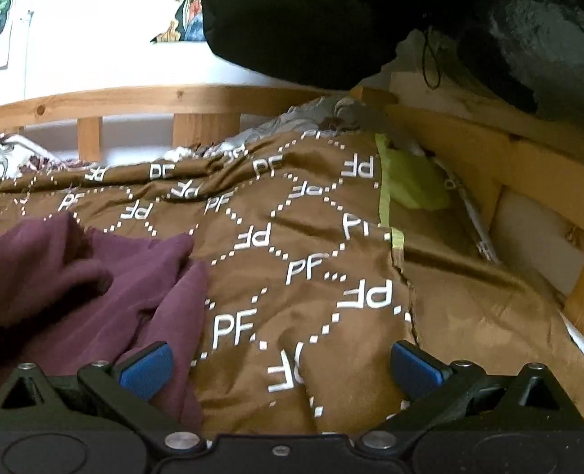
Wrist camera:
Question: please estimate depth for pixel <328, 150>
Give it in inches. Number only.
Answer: 13.8

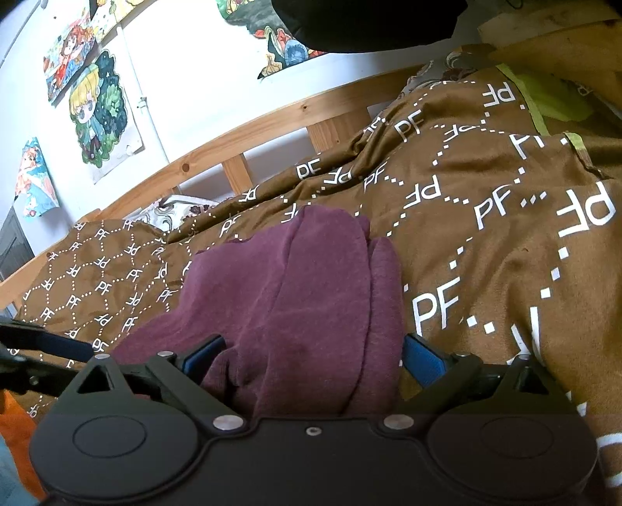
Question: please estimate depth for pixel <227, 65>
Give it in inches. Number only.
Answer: 19.9

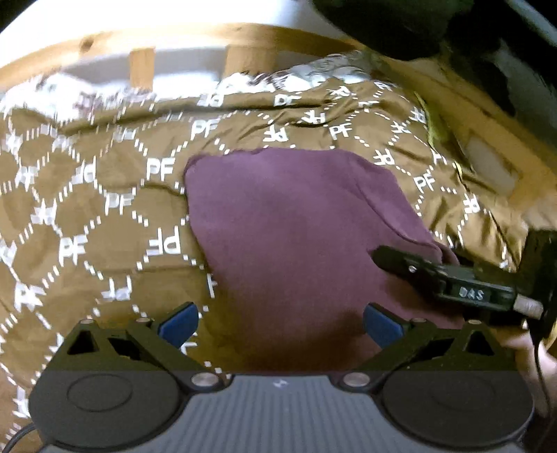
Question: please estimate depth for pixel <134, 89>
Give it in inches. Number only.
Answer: 13.6

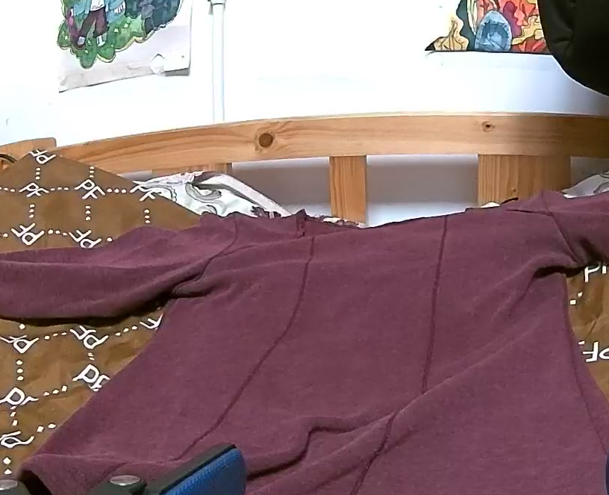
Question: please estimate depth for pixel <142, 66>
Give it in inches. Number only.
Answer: 32.8

